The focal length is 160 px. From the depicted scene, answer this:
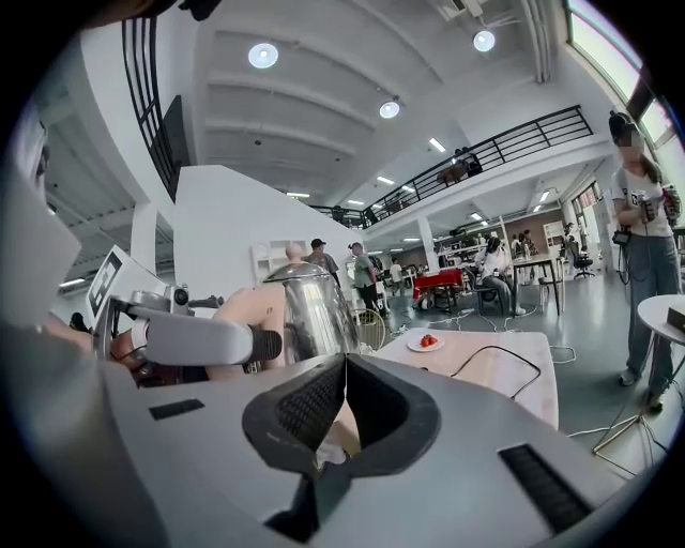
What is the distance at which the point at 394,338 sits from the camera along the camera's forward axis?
7.603 ft

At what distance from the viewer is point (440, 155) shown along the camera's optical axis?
5.284m

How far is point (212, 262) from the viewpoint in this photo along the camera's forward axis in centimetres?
214.1

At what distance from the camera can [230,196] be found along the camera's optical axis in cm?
243.2

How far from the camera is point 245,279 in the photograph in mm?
2435

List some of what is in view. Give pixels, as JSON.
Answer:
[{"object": "kettle", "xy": [305, 305]}]

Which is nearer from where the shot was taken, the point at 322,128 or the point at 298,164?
the point at 322,128

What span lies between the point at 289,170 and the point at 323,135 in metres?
2.079

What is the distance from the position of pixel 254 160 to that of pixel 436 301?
7.362 m

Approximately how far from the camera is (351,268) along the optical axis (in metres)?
3.907

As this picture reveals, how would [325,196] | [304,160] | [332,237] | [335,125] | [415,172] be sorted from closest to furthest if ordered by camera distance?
[332,237]
[335,125]
[304,160]
[415,172]
[325,196]

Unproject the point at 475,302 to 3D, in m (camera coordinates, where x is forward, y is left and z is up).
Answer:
(2.766, -2.681, -0.573)

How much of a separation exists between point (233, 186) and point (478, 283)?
4.638m

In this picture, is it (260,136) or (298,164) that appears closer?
(260,136)

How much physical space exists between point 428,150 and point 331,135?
3764 millimetres

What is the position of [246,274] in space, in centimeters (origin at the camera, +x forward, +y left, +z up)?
(245.8, 163.5, -0.2)

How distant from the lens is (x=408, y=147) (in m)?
4.699

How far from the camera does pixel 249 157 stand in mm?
4638
